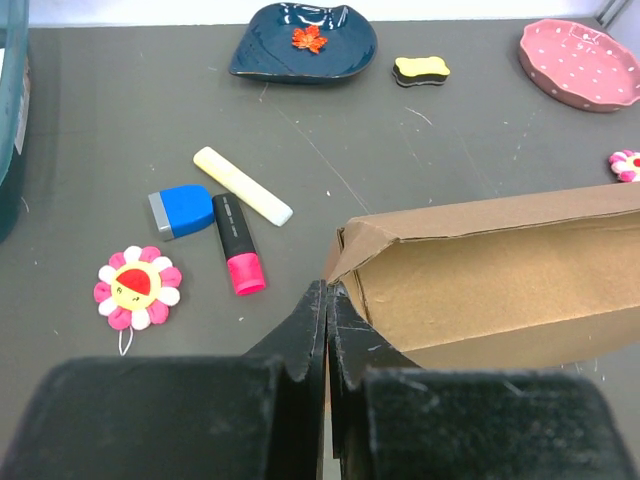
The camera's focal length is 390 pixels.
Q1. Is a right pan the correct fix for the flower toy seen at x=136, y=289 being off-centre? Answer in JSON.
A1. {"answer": "no"}

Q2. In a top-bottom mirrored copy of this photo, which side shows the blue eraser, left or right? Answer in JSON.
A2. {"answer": "left"}

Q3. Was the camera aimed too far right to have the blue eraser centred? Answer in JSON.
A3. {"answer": "yes"}

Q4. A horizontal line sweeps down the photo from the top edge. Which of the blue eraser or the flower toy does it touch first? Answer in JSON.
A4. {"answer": "the blue eraser"}

